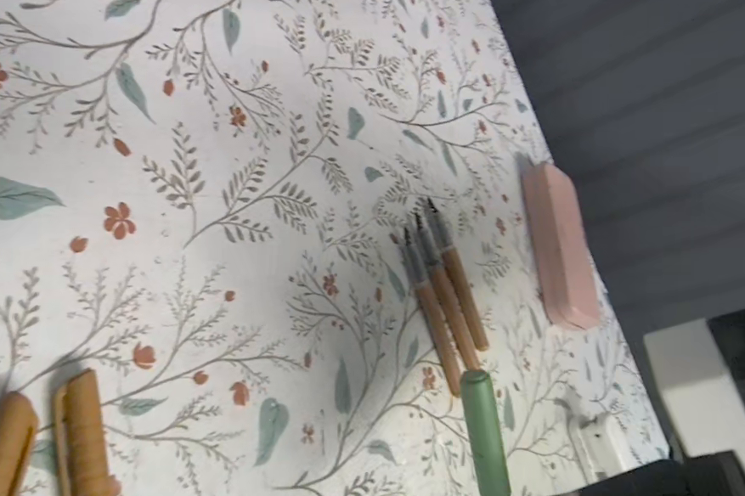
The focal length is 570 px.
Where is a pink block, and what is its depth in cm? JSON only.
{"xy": [557, 252], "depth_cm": 56.9}
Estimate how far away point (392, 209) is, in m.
0.433
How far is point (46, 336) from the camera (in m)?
0.230
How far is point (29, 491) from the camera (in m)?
0.210
